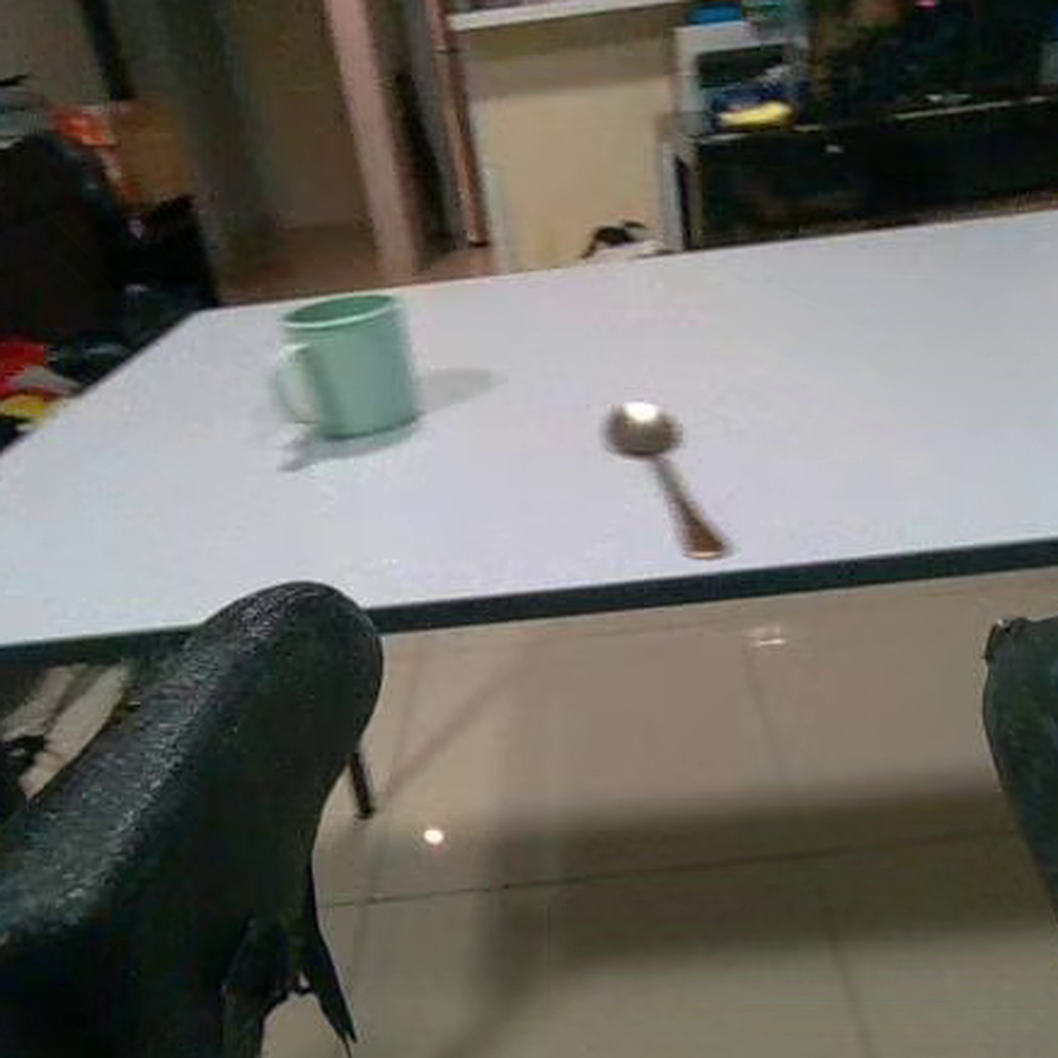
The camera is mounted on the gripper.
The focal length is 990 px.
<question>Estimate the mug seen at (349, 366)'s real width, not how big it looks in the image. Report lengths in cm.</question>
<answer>Approx. 8.1 centimeters.</answer>
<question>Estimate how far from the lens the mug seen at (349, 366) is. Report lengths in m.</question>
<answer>Approx. 0.581 meters.</answer>
